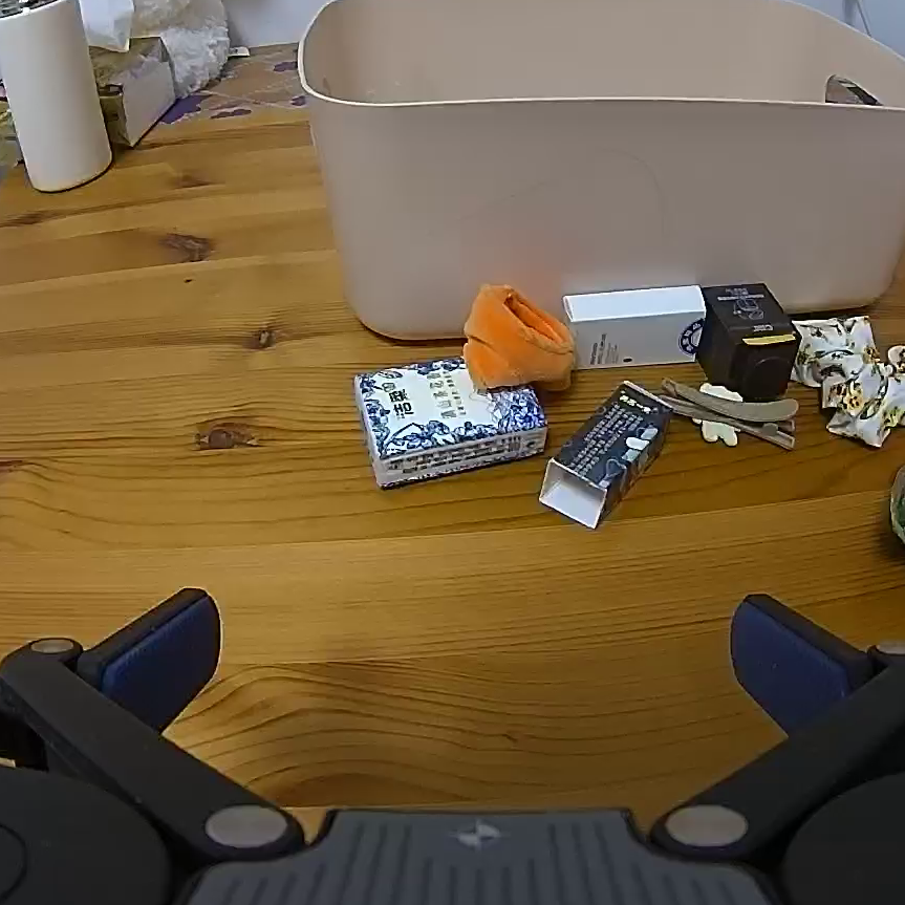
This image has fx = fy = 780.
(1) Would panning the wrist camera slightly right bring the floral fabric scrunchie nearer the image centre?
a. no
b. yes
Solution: b
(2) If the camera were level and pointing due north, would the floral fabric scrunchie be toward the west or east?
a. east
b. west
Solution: a
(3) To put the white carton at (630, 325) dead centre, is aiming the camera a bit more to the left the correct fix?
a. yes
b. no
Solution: b
